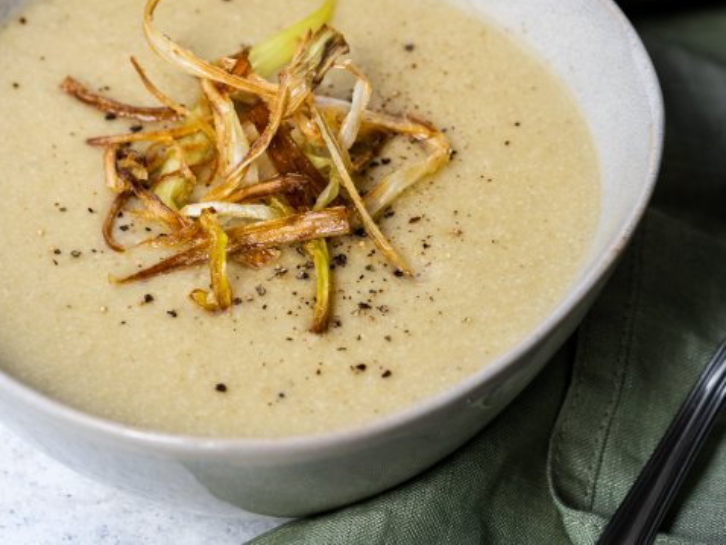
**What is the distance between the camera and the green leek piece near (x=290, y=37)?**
Approximately 0.463 metres.

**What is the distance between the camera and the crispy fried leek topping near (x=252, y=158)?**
Approximately 0.426 metres.

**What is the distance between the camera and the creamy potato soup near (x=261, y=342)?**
Approximately 0.412 metres.

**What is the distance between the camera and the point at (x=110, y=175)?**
Approximately 0.440 metres.

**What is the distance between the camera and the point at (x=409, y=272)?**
Approximately 0.424 metres.

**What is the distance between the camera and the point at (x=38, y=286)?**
Approximately 0.423 metres.

